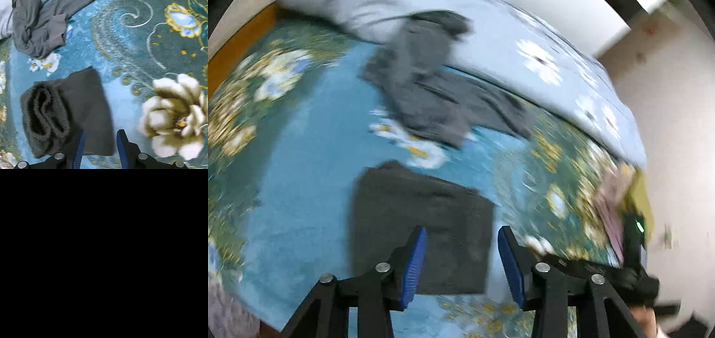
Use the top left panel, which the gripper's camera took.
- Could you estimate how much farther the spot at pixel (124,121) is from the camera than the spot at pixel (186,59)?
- 1.8 inches
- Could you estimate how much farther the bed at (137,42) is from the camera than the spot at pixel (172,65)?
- 1.3 inches
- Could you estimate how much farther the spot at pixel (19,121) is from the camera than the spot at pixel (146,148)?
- 8.7 inches
